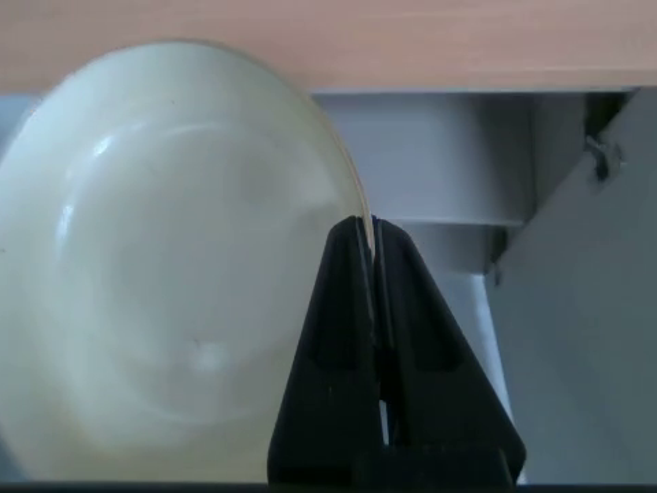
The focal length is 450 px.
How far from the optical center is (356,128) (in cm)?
61.4

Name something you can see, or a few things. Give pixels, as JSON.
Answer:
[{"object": "shallower cream bowl", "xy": [159, 260]}]

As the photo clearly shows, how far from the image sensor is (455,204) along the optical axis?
567 mm

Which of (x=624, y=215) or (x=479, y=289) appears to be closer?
(x=624, y=215)

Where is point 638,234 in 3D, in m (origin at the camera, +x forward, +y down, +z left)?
(0.295, -0.008, -0.209)

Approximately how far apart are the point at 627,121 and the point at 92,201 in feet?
1.064

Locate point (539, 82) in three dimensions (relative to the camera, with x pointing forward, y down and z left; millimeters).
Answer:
(224, -83, -107)

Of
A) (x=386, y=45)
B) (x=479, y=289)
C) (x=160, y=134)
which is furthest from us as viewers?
(x=479, y=289)

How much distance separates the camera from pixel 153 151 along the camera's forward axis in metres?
0.172

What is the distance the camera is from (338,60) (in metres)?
0.238

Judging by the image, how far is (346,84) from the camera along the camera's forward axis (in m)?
0.234

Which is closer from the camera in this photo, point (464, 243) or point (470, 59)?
point (470, 59)

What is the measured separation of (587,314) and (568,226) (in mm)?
85

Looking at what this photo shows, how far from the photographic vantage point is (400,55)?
233 mm

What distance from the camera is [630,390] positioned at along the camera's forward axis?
32.4 cm

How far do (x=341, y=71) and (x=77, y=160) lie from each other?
0.135 meters

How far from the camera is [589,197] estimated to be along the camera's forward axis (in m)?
0.370

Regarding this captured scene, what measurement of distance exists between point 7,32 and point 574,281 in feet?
1.588
